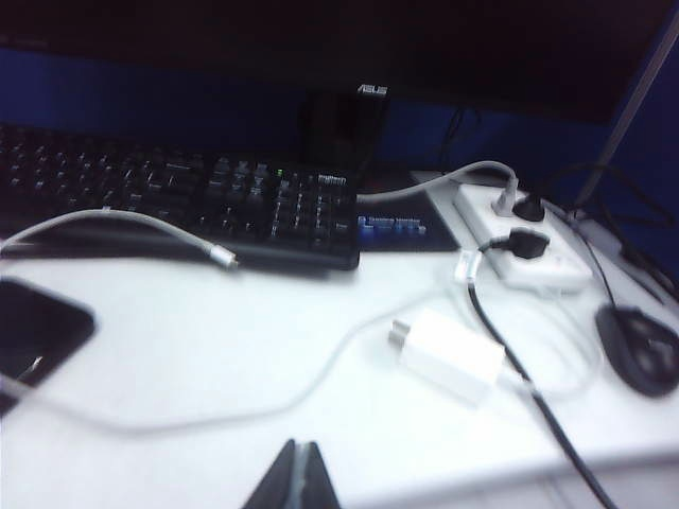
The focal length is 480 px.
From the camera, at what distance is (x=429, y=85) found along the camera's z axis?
0.479 meters

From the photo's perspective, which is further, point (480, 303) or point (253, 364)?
point (480, 303)

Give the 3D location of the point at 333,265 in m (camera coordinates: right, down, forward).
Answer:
(-0.013, 0.009, 0.416)

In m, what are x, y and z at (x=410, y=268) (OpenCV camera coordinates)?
(0.062, 0.013, 0.483)

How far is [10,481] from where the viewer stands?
0.789ft

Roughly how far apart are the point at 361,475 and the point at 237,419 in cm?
8.3

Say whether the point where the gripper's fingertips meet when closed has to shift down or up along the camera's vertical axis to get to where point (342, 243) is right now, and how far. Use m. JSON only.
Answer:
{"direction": "up", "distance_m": 0.049}

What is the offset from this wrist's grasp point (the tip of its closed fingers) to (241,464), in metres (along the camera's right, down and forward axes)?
(-0.052, 0.081, 0.181)

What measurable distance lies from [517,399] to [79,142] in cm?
45.8

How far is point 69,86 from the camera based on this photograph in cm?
51.7

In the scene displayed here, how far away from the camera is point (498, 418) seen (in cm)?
34.6

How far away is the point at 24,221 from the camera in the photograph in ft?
1.237

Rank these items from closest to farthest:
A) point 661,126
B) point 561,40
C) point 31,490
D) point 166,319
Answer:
1. point 31,490
2. point 166,319
3. point 561,40
4. point 661,126

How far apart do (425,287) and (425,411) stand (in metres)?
0.150

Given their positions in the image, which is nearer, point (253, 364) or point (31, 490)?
point (31, 490)

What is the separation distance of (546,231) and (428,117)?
225 mm

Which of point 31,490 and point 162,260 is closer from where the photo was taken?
point 31,490

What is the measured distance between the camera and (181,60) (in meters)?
0.416

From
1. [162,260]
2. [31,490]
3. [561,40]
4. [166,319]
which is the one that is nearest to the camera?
[31,490]

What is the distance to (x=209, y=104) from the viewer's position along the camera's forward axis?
22.26 inches

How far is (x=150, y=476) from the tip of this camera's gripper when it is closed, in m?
0.207

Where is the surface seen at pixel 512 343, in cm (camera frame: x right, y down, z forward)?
(14.2, 7.6, 41.8)

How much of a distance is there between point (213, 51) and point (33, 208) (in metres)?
0.195

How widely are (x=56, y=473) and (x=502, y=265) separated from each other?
1.328ft

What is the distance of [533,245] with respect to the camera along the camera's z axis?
0.476m

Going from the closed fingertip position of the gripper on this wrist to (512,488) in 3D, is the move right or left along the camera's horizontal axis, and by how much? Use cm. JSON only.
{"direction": "right", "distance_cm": 11.3}

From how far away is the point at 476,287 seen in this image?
47.4cm
